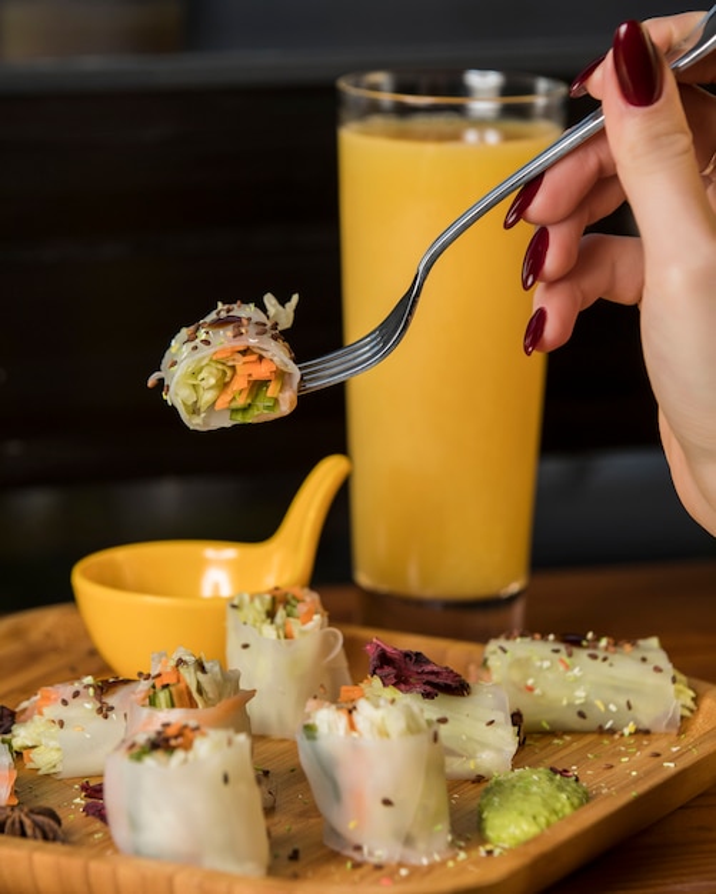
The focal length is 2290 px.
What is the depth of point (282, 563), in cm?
62.3
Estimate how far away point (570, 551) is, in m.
0.816
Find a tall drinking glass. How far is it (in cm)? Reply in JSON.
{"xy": [449, 349], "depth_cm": 65.0}
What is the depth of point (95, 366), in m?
0.840
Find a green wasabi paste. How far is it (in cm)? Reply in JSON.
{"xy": [526, 803], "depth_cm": 50.4}
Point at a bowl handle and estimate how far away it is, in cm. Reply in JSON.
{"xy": [310, 514], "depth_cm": 62.9}
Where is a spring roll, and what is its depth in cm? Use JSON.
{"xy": [589, 683], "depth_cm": 57.3}
